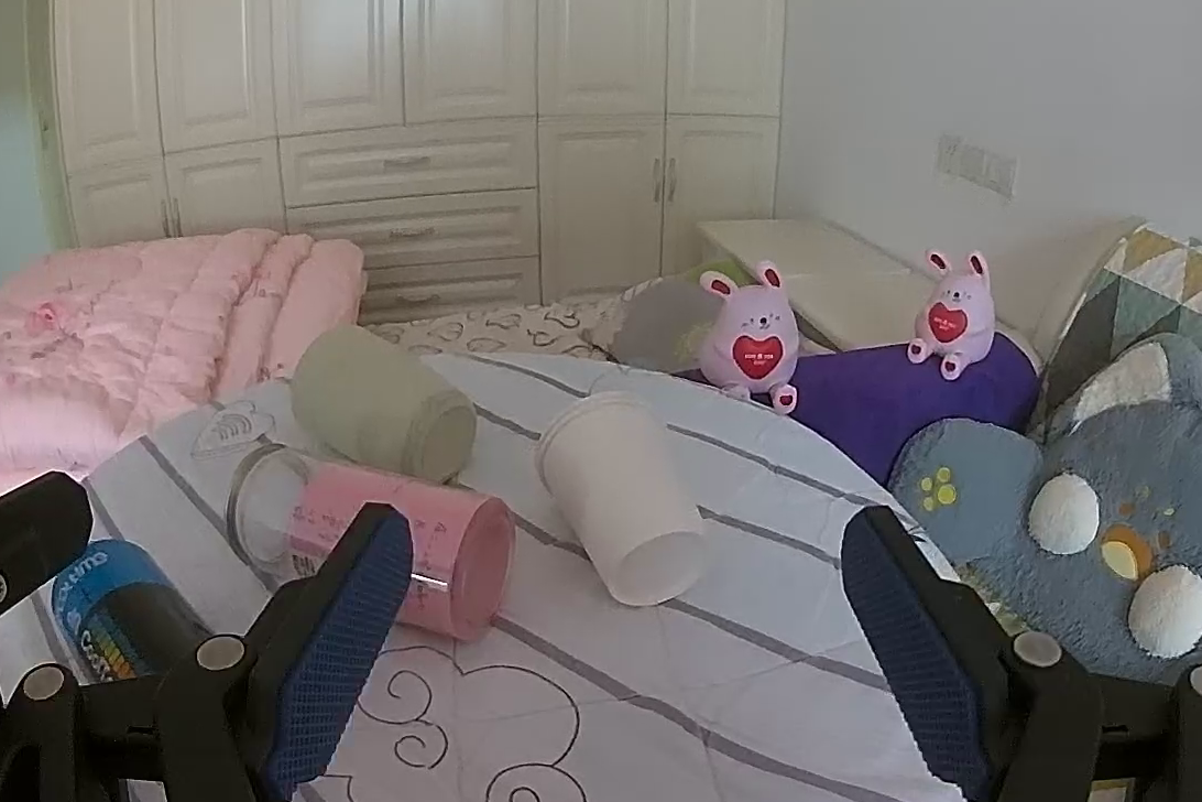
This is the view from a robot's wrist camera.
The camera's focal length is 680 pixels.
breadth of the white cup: 5.7cm
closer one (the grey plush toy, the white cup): the white cup
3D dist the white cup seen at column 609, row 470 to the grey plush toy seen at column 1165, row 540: 60.0cm
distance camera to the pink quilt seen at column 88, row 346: 89.6cm
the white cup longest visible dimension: 10.9cm
